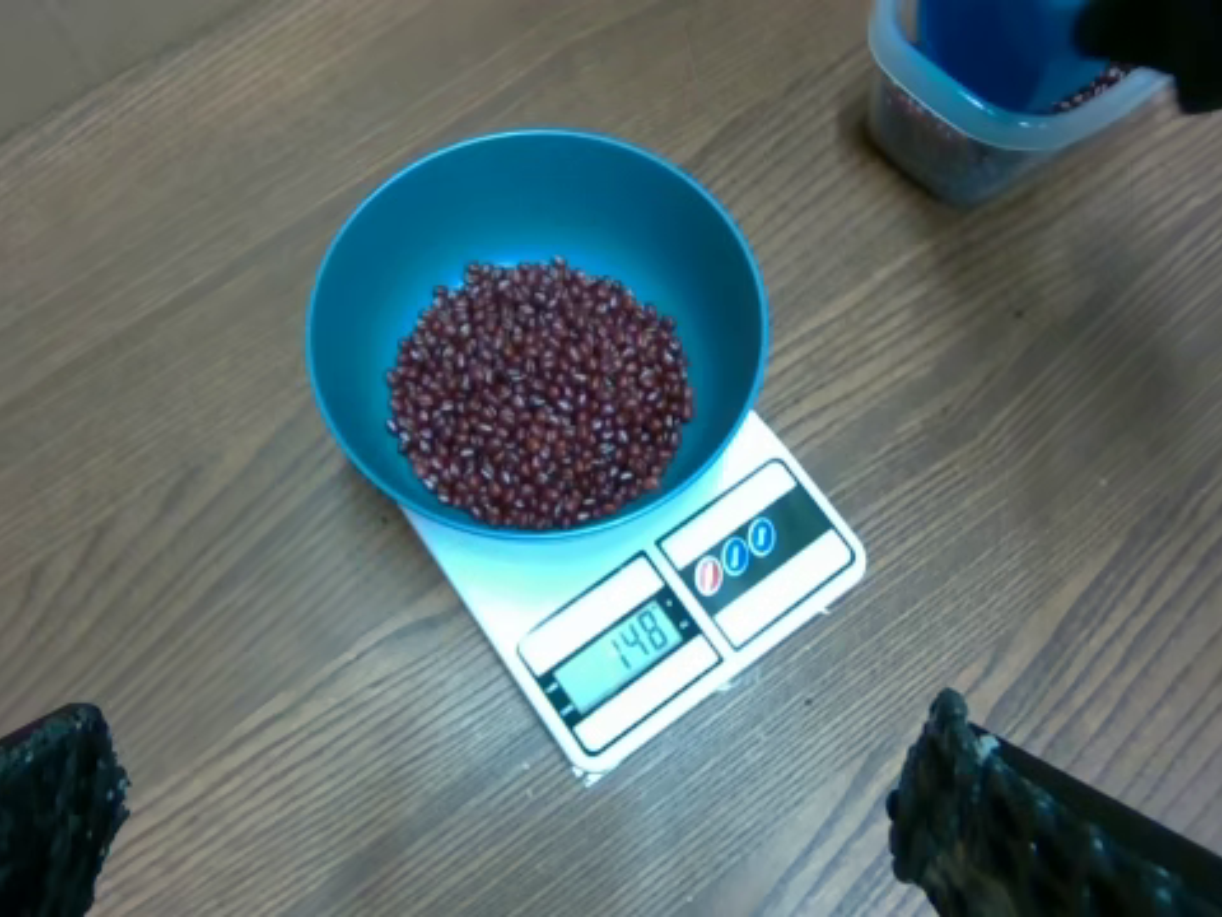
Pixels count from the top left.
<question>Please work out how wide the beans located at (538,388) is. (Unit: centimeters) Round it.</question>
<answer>About 13 centimeters, judging by the image.</answer>
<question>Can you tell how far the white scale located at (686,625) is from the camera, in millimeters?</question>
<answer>342 millimeters or so.</answer>
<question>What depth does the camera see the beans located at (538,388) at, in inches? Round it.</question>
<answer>About 13 inches from the camera.</answer>
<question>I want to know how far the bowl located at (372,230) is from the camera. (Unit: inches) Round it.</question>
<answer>The bowl located at (372,230) sits about 13 inches away.</answer>
